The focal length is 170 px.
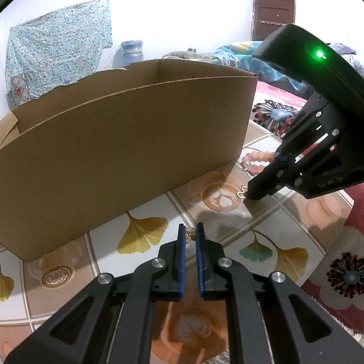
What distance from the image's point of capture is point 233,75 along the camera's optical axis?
165 millimetres

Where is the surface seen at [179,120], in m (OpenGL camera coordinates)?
(-0.002, 0.048, -0.127)

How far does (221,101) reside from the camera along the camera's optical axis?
0.137 metres

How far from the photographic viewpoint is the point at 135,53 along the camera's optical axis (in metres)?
1.440

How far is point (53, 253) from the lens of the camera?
125 millimetres

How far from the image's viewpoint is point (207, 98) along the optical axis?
0.127 metres

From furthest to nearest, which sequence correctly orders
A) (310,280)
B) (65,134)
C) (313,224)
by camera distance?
(313,224)
(310,280)
(65,134)

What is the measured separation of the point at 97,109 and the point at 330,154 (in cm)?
15.3

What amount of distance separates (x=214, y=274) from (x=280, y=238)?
0.336 feet

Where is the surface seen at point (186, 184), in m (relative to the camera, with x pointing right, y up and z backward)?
(0.004, -0.003, -0.188)

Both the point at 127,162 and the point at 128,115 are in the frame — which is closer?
the point at 128,115

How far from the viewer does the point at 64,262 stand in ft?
0.395

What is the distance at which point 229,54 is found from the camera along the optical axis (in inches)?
23.70

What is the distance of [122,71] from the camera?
24.5cm

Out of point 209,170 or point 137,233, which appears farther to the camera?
point 209,170

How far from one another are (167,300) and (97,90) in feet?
1.013

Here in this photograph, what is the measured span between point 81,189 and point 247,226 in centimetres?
14.7
